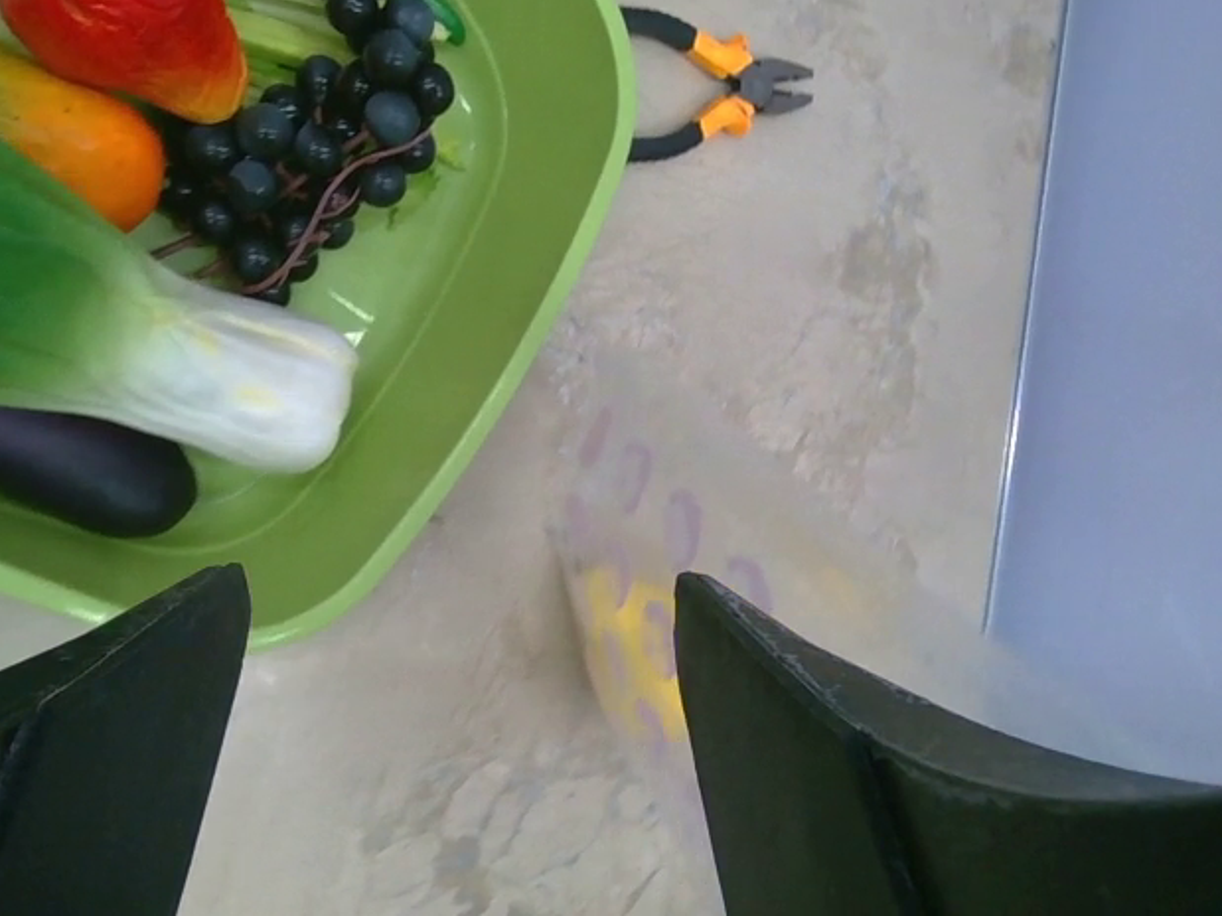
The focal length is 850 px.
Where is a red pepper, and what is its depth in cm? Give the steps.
Location: (125, 28)
Opposite edges: (24, 45), (239, 45)
Apparent size = 239 − 24 = 215 px
True size ≈ 6.0 cm
Depth = focal length × true size ÷ apparent size = 850 × 6.0 ÷ 215 = 23.7 cm
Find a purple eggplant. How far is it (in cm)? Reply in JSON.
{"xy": [97, 472], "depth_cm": 26.9}
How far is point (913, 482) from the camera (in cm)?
54.2
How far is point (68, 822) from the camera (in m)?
0.085
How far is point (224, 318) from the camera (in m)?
0.270
